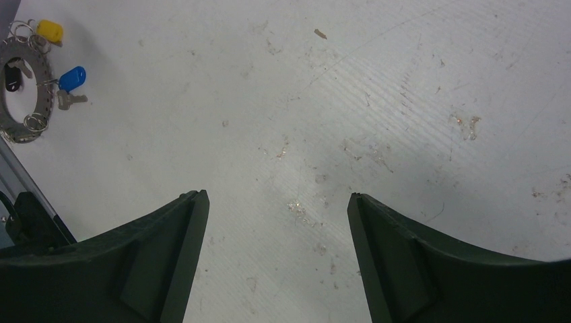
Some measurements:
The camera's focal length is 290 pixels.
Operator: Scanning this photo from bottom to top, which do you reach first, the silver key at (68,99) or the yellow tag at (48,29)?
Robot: the silver key
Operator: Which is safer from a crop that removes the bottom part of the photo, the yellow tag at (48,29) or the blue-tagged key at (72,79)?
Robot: the yellow tag
